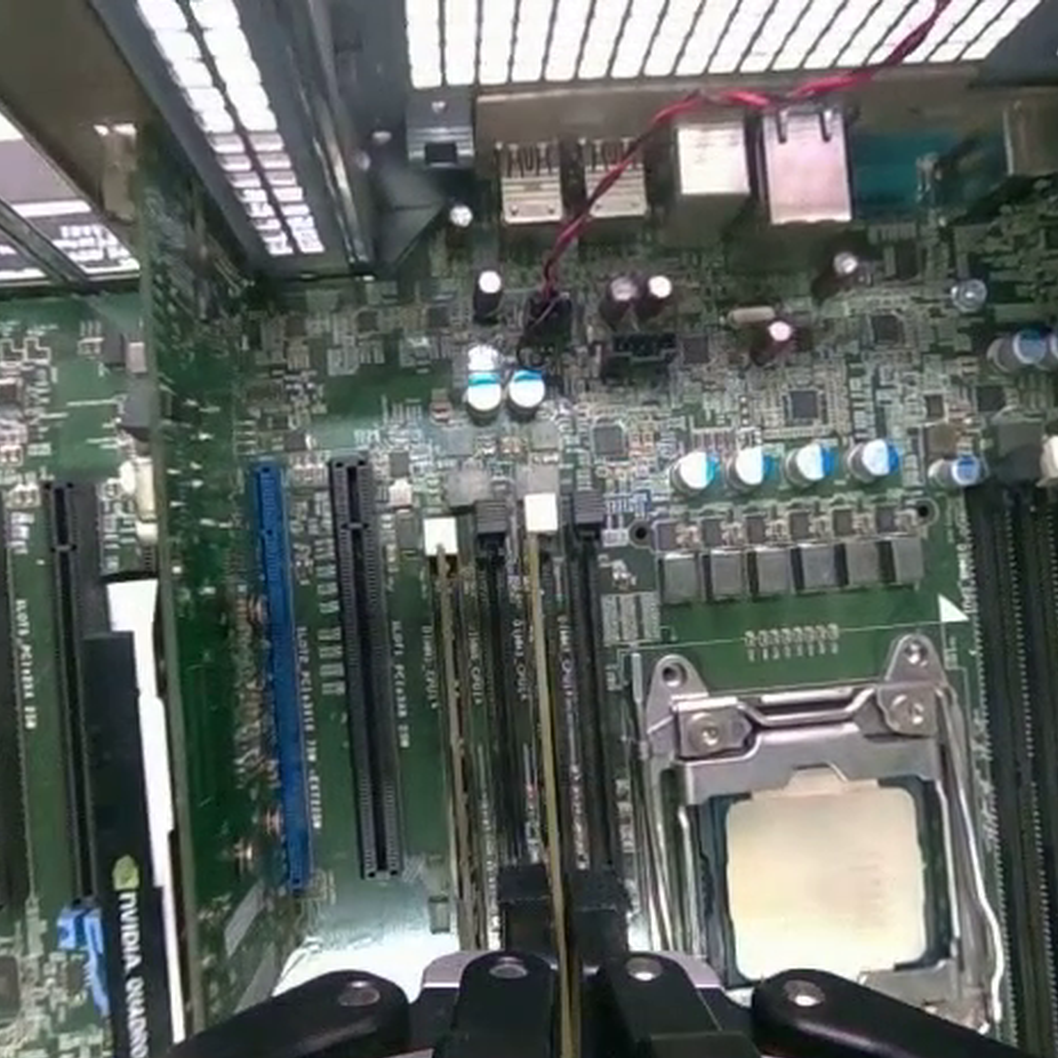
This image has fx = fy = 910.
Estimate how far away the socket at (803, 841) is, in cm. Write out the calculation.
True span ≈ 7.3 cm
Opposite edges: (654, 853), (973, 828)
Span in the image = √((973 − 654)² + (853 − 828)²) = 320 px
Depth = focal length × true span ÷ span in the image = 910 × 7.3 ÷ 320 = 20.8 cm
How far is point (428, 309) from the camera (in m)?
0.204
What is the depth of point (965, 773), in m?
0.206
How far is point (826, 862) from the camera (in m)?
0.197
